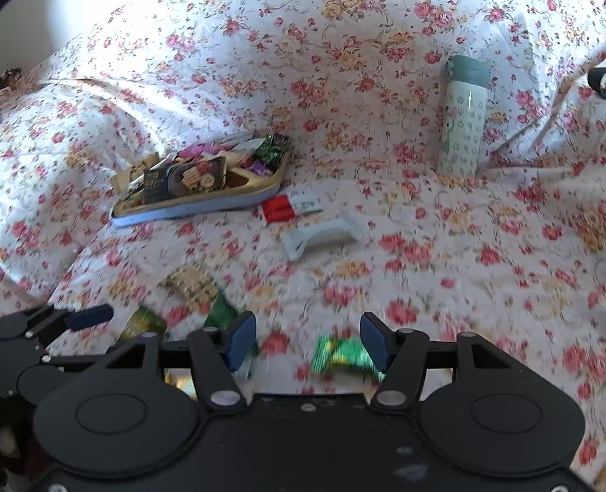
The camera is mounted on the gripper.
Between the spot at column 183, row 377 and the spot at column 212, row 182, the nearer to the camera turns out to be the spot at column 183, row 377.
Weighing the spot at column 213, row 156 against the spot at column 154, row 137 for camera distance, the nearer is the spot at column 213, row 156.
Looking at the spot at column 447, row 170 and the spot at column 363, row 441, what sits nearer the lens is the spot at column 363, row 441.
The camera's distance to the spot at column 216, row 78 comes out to 38.6cm.
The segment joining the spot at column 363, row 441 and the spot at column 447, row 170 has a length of 41.3cm.
